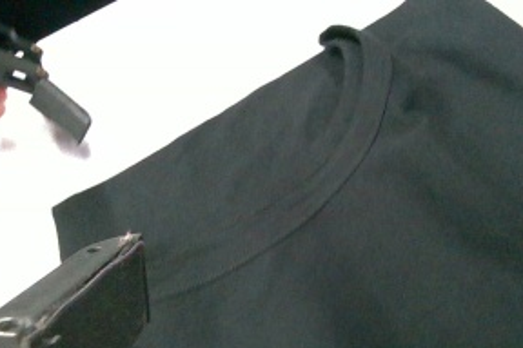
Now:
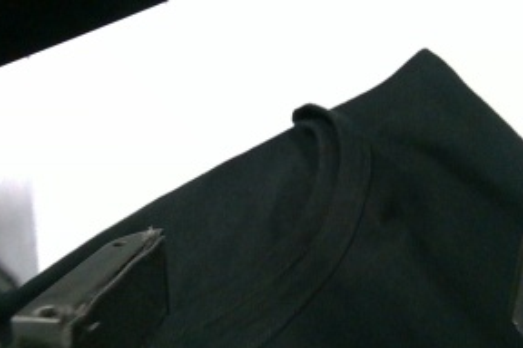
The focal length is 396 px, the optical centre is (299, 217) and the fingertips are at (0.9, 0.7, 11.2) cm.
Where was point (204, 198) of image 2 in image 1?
[240, 120]
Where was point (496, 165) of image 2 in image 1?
[506, 58]
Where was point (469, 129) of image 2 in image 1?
[481, 31]
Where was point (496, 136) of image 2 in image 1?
[504, 33]
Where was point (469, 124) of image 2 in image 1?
[481, 27]
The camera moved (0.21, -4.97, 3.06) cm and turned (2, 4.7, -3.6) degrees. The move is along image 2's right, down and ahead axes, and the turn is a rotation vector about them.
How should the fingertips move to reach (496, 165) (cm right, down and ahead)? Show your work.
In image 1: (506, 58)
Lens distortion: small
Corrected for the turn = (506, 58) rotated by (-2, -4.7, 3.6) degrees = (473, 91)
Disparity in y = 91 - 165 = -74 px
Pixels from centre = 91 - 217 = -126 px
Depth = (focal length · move down - pixels from centre · move ahead) / disparity = (396 · (-4.97) - (-126) · 3.06) / (-74) = (-1968.12 - (-385.56)) / (-74) = -1582.56 / (-74) = 21.4 cm
Right of the camera = (x - centre x) · depth / focal length = (496 - 299) · 21.4 / 396 = 10.6 cm
Down from the camera = (y - centre y) · depth / focal length = (165 - 217) · 21.4 / 396 = -2.8 cm
From the fingertips = (right, down, depth) - fingertips = (10.6, -2.8, 21.4) - (0.9, 0.7, 11.2) = (9.7, -3.5, 10.2) cm
Would the fingertips close on that exact spot? no
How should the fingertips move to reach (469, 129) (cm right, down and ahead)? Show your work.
In image 1: (481, 31)
Lens distortion: small
Corrected for the turn = (481, 31) rotated by (-2, -4.7, 3.6) degrees = (451, 64)
Disparity in y = 64 - 129 = -65 px
Pixels from centre = 64 - 217 = -153 px
Depth = (focal length · move down - pixels from centre · move ahead) / disparity = (396 · (-4.97) - (-153) · 3.06) / (-65) = (-1968.12 - (-468.18)) / (-65) = -1499.94 / (-65) = 23.1 cm
Right of the camera = (x - centre x) · depth / focal length = (469 - 299) · 23.1 / 396 = 9.9 cm
Down from the camera = (y - centre y) · depth / focal length = (129 - 217) · 23.1 / 396 = -5.1 cm
From the fingertips = (right, down, depth) - fingertips = (9.9, -5.1, 23.1) - (0.9, 0.7, 11.2) = (9.0, -5.8, 11.9) cm
Would the fingertips close on that exact spot? no
